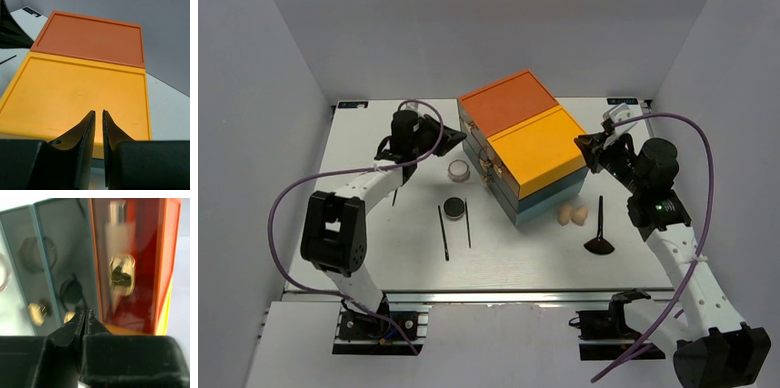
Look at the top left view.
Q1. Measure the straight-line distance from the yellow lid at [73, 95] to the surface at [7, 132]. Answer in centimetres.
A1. 10.4cm

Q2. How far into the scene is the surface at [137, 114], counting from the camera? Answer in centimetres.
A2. 24.1cm

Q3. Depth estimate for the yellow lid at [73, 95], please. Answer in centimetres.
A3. 25.4cm

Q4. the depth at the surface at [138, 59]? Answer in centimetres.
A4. 32.0cm

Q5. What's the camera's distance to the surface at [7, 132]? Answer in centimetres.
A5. 21.0cm

